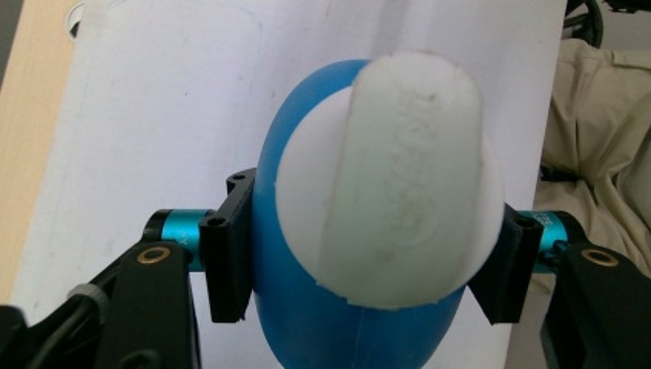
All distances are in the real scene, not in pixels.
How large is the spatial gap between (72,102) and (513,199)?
1.547 ft

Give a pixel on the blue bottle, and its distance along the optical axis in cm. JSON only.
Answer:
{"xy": [307, 323], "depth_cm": 8.6}

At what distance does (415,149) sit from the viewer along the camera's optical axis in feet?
0.199

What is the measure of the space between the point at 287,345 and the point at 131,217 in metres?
0.319

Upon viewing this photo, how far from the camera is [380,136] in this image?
6.1 cm

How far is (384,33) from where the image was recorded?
345 mm

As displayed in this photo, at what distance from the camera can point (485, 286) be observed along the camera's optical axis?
9.4 cm

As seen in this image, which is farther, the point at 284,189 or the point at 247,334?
the point at 247,334

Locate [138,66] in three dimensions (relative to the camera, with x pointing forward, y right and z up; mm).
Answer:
(357, -202, 127)

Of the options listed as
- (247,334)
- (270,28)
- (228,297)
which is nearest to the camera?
(228,297)

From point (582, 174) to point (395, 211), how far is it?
0.563 m

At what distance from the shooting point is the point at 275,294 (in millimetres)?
89

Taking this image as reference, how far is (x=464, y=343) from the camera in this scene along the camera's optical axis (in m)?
0.319

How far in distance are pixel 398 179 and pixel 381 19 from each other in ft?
1.100

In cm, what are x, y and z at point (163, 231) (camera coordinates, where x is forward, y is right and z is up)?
(8.6, -4.2, -1.2)

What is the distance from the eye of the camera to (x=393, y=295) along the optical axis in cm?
6.9

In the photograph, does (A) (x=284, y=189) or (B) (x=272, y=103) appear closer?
(A) (x=284, y=189)

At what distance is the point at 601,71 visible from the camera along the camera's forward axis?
1.497ft
